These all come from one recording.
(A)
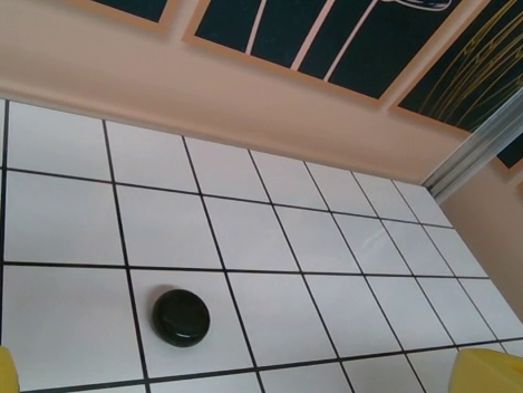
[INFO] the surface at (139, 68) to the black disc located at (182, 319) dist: 29.8 cm
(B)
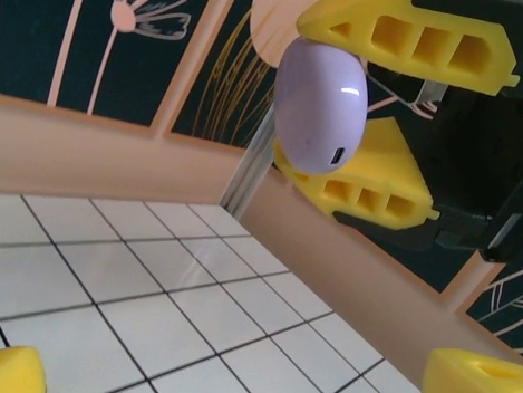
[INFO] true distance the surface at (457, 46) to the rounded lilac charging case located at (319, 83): 4.2 cm
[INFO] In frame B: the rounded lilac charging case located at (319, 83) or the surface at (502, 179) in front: the rounded lilac charging case located at (319, 83)
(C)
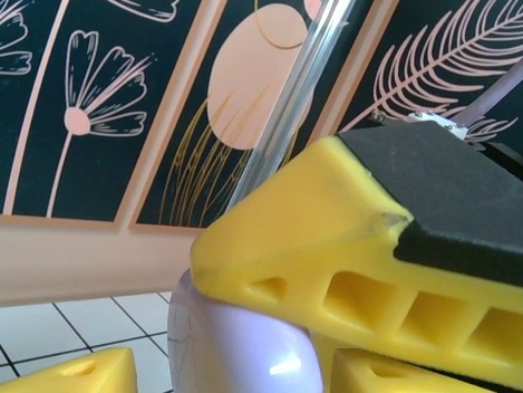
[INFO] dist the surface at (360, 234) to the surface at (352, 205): 0.7 cm
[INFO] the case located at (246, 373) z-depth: 7.2 cm
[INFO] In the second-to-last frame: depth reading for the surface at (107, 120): 60.7 cm
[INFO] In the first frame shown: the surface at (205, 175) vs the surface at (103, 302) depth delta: 17.8 cm
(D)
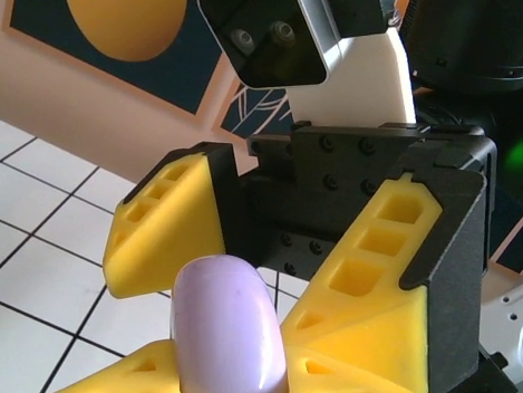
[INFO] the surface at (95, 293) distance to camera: 44.5 cm
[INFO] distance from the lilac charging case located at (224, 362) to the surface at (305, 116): 12.8 cm
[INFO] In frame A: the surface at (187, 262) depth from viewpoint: 41.5 cm
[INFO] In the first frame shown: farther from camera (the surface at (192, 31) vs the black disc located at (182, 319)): the surface at (192, 31)
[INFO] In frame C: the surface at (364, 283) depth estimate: 7.8 cm
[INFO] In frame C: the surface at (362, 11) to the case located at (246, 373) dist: 81.3 cm
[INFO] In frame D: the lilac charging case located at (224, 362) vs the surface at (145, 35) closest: the lilac charging case located at (224, 362)
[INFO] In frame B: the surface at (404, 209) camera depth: 17.6 cm
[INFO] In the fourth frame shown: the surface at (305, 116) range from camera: 18.3 cm
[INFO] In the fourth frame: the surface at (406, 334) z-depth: 9.9 cm
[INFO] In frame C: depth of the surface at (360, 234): 6.8 cm
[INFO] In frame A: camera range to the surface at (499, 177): 80.7 cm
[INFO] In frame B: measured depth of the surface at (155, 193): 76.1 cm
